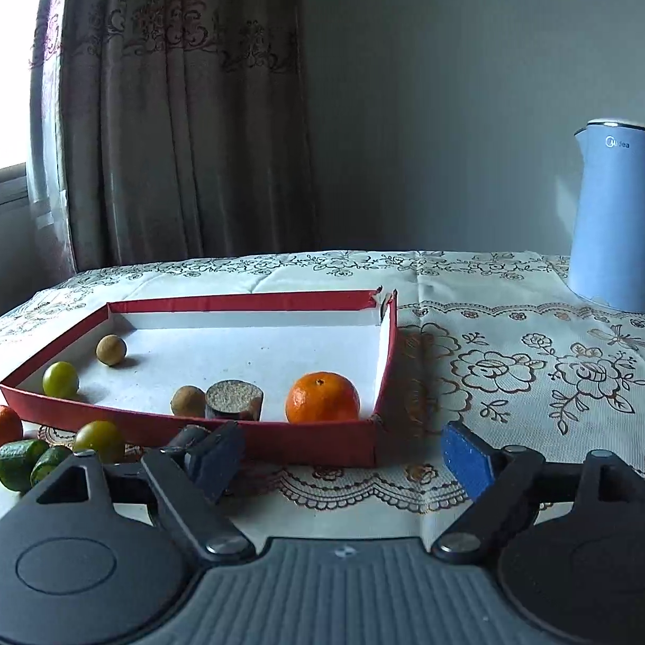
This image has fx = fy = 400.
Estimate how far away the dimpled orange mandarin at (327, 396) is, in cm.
23.3
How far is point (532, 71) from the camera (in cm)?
79.3
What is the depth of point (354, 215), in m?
1.28
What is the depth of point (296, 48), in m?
1.12
